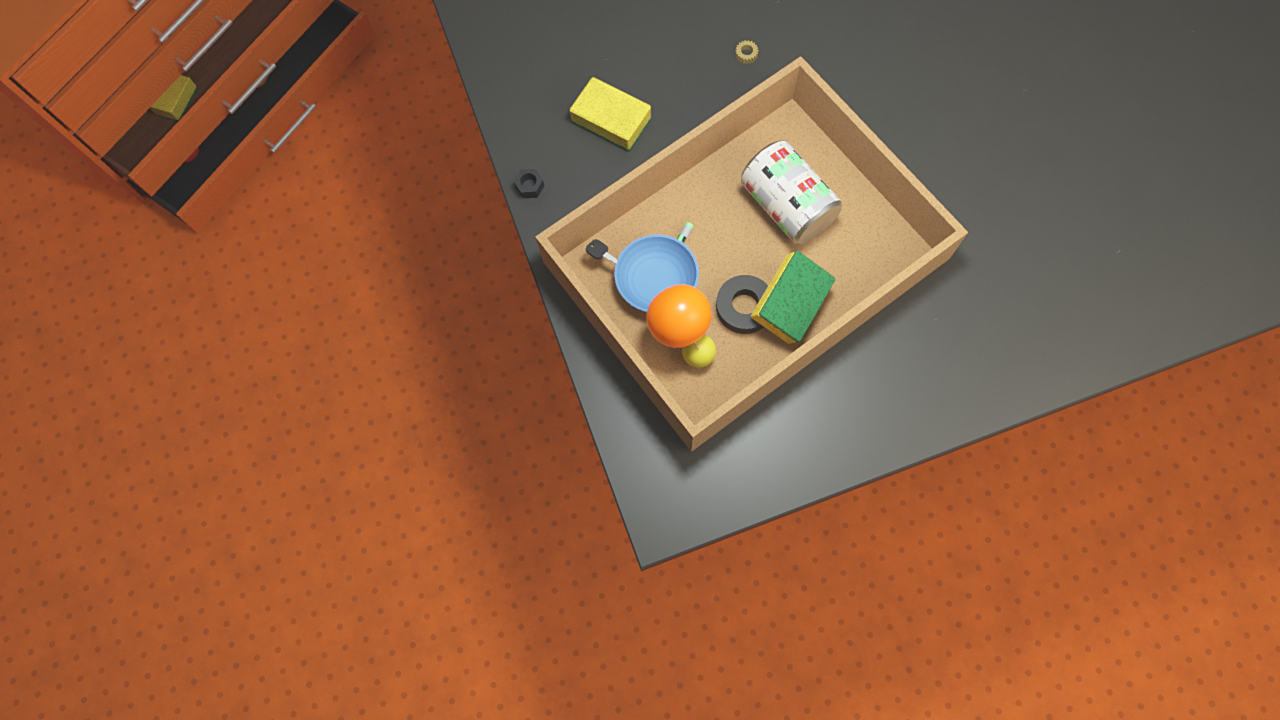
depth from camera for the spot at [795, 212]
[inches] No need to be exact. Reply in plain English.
I'd say 44 inches.
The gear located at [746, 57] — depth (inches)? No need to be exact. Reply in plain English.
49 inches.
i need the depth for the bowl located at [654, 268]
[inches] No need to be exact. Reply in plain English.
The camera is 46 inches from the bowl located at [654, 268].
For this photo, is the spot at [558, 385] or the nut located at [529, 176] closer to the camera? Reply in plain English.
The nut located at [529, 176], I think.
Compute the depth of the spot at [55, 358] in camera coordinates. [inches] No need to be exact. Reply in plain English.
Roughly 75 inches.
